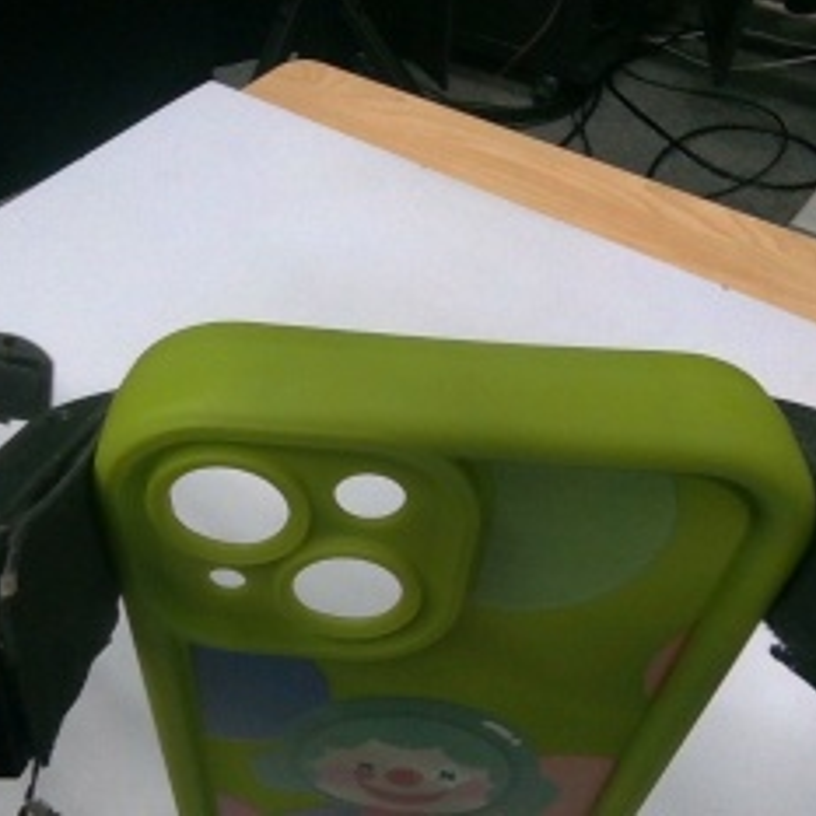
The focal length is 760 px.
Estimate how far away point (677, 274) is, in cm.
41.7
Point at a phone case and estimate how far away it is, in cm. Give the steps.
Pixel: (460, 541)
Endpoints: (120, 569), (789, 569)
Span in pixels = 789 - 120 = 669 px
Physical span: about 7.0 cm
Distance from the camera = focal length * physical span / span in pixels = 760 * 7.0 / 669 = 8.0 cm
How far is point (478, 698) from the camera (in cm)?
9.4
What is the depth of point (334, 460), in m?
0.074
